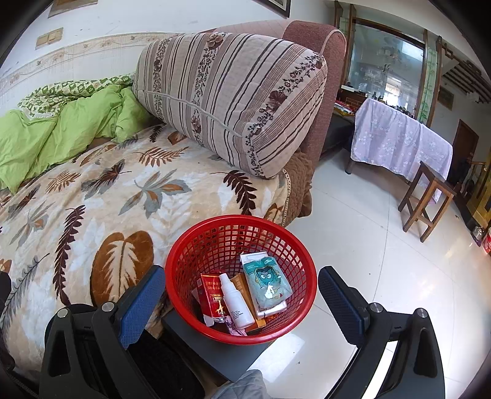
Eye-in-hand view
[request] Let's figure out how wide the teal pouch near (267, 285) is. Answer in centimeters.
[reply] That'd be about 5.8 cm.
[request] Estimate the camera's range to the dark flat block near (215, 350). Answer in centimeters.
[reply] Somewhere near 28.8 cm.
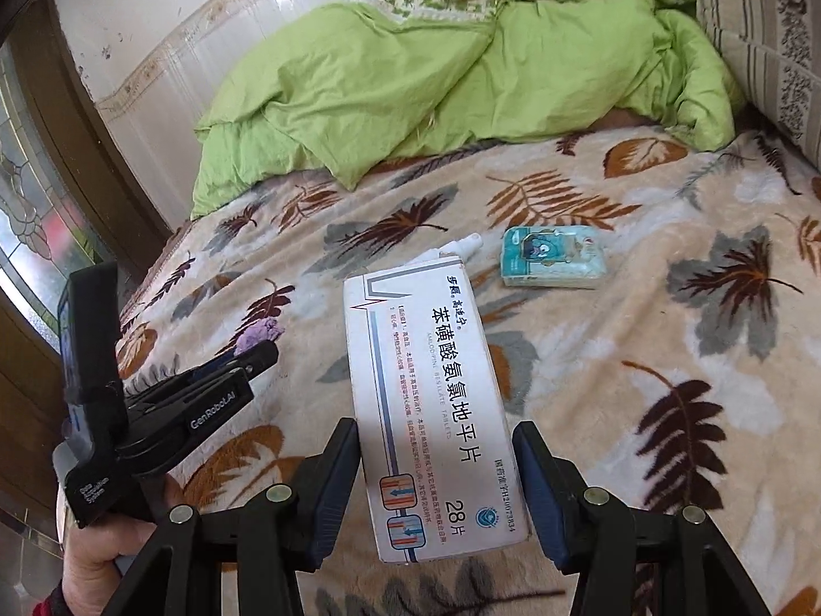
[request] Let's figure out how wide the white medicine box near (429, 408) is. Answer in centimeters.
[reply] That'd be about 4.9 cm.
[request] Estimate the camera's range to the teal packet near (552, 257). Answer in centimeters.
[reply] Somewhere near 24.3 cm.
